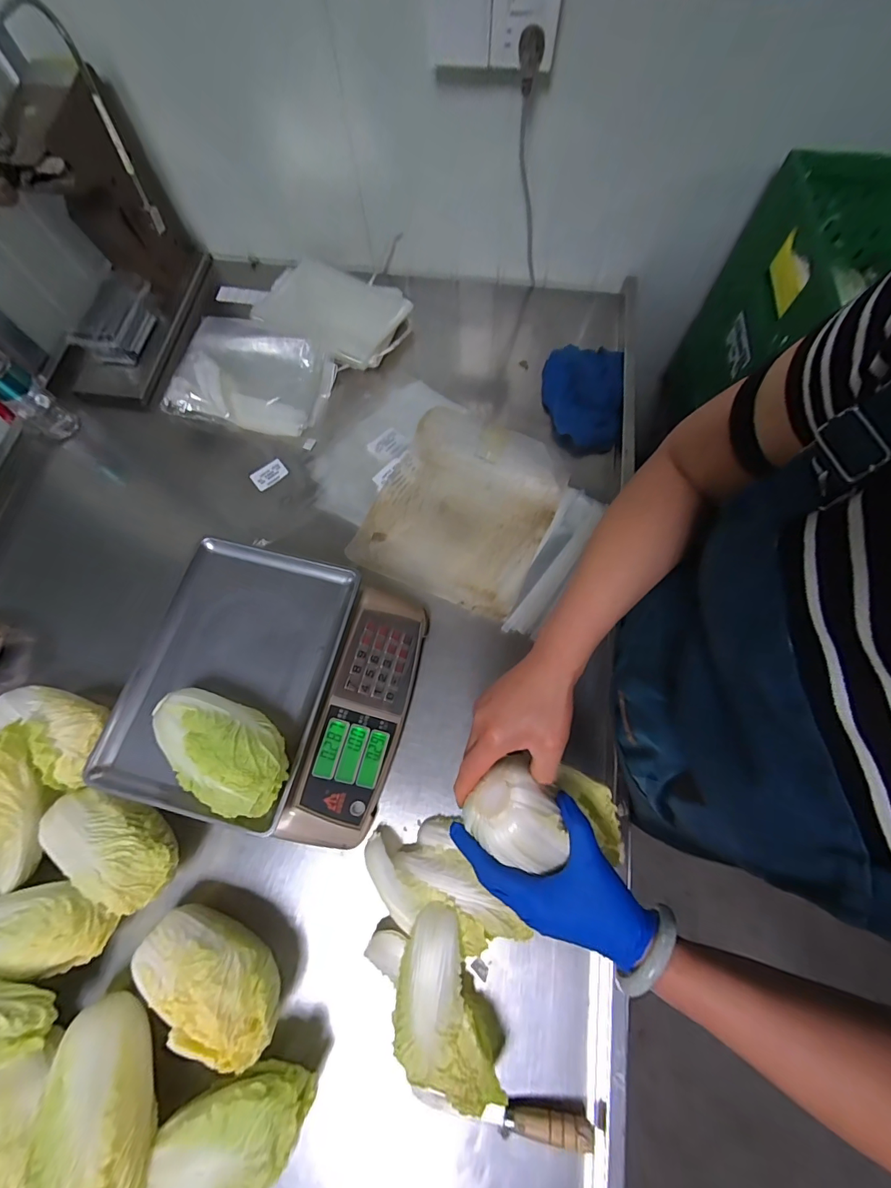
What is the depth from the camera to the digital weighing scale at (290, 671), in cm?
56.7
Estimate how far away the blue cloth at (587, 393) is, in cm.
76.2
